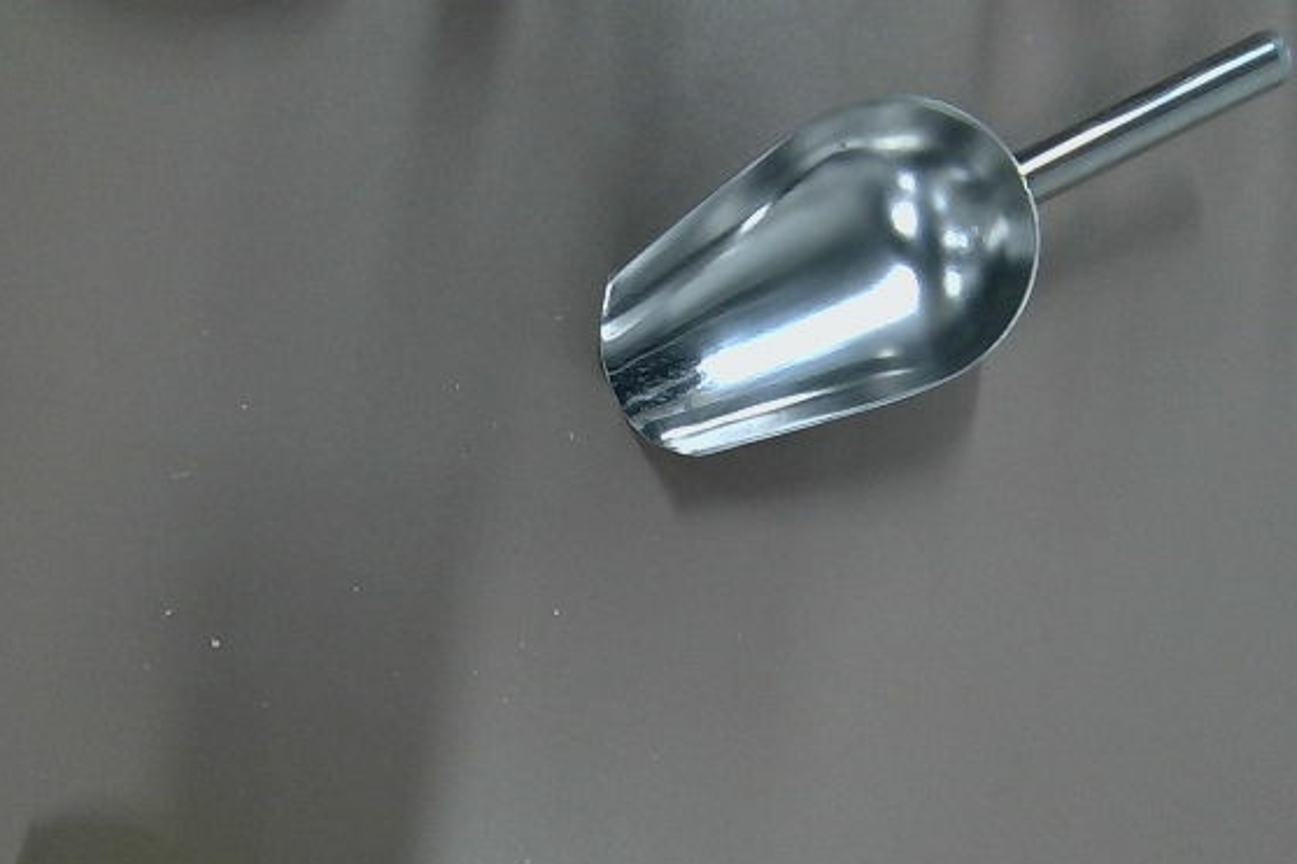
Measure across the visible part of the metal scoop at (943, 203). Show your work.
Actual size ≈ 8.6 cm
Edge pixels: (901, 98), (998, 340)
Size in the image = √((998 − 901)² + (340 − 98)²) = 261 px
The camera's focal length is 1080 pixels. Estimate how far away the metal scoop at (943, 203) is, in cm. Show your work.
Depth = focal length × actual size / size in the image = 1080 × 8.6 / 261 = 35.6 cm
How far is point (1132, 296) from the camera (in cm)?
39.3
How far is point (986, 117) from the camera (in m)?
0.396
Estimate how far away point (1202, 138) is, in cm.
39.7
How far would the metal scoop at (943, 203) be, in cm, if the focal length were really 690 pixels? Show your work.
Depth = focal length × actual size / size in the image = 690 × 8.6 / 261 = 22.7 cm
